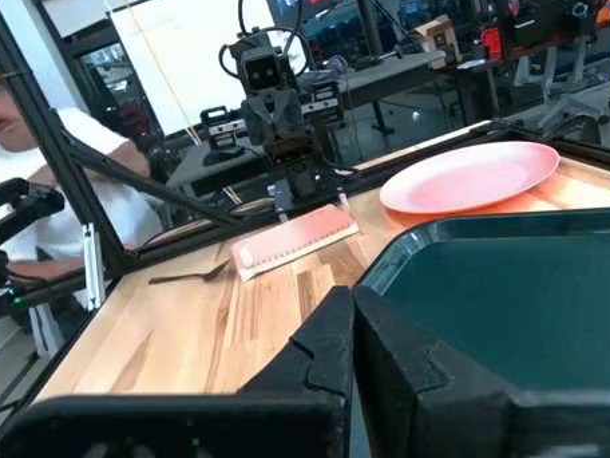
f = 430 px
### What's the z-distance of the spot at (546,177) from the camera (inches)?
Approximately 20.5 inches.

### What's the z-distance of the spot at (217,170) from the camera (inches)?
Approximately 43.0 inches.

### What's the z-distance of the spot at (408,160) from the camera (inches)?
Approximately 31.4 inches.

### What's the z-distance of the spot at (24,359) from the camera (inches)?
Approximately 102.7 inches.

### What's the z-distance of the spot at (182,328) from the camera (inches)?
Approximately 20.6 inches.

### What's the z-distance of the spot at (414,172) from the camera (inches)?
Approximately 28.1 inches.

